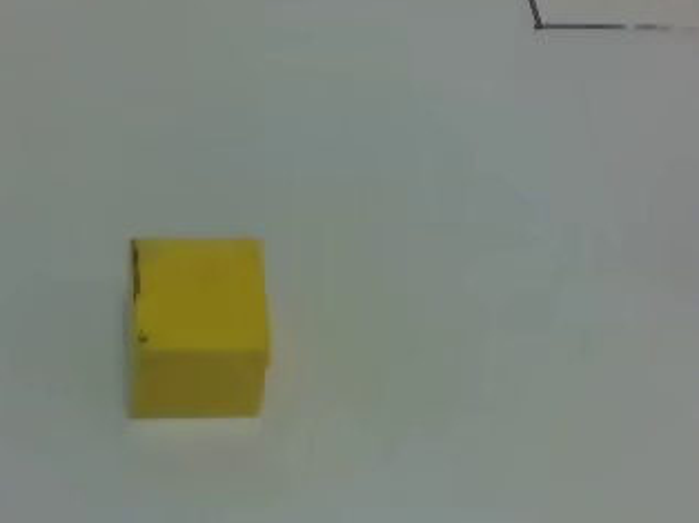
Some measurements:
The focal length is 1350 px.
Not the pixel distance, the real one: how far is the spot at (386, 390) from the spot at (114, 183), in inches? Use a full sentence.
The estimated distance from the spot at (114, 183) to the spot at (386, 390) is 4.5 inches.
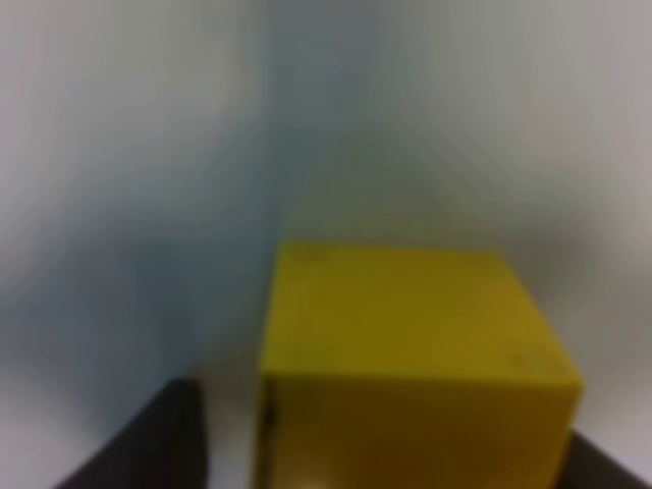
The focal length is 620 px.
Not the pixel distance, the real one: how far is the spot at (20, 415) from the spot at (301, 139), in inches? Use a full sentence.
The estimated distance from the spot at (301, 139) to the spot at (20, 415) is 2.9 inches.
